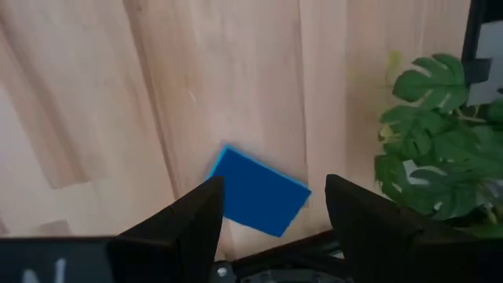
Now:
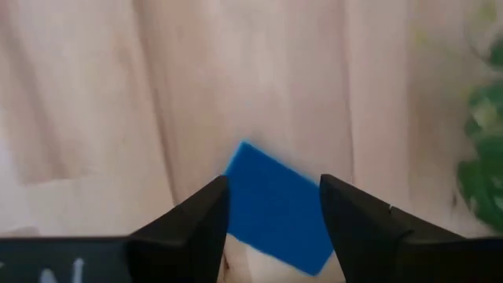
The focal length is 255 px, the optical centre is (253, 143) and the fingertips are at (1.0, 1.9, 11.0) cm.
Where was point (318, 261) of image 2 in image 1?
[282, 227]
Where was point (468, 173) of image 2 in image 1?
[379, 163]
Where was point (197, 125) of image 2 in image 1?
[191, 137]
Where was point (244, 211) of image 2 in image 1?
[230, 197]
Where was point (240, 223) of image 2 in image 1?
[228, 207]
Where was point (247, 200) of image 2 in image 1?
[231, 190]
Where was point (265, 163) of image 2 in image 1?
[243, 162]
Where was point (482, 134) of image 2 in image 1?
[385, 140]
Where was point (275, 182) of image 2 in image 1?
[251, 175]
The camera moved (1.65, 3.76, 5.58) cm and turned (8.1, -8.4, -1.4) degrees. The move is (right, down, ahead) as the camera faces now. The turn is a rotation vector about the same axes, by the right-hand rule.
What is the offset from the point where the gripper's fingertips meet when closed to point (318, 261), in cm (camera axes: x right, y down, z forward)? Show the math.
Same point in image 1: (282, 227)
Lens distortion: small, but there's too little parallax to triangulate reliably
Depth: about 20.0 cm
Right of the camera = (x - centre x) * depth / focal length = (318 - 253) * 20.0 / 255 = 5.1 cm
Down from the camera = (y - centre y) * depth / focal length = (261 - 143) * 20.0 / 255 = 9.3 cm
From the fingertips = (right, down, depth) - fingertips = (5.1, 9.3, 20.0) - (1.0, 1.9, 11.0) = (4.1, 7.4, 9.0) cm
Between the fingers? no
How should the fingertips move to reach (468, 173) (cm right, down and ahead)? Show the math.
Same point in image 1: (379, 163)
Lens distortion: small
Corrected for the turn = (379, 163) rotated by (-8.1, 8.4, 1.4) degrees = (432, 208)
Shift in x = 432 - 468 = -36 px
Pixels from centre = 432 - 253 = 179 px
Depth = (focal length * move right - pixels from centre * move ahead) / shift = (255 * 1.65 - 179 * 5.58) / (-36) = (420.75 - 998.82) / (-36) = -578.07 / (-36) = 16.1 cm
Right of the camera: about 13.8 cm
Down from the camera: about 1.9 cm
From the fingertips = (right, down, depth) - fingertips = (13.8, 1.9, 16.1) - (1.0, 1.9, 11.0) = (12.8, 0.0, 5.1) cm
Between the fingers? no
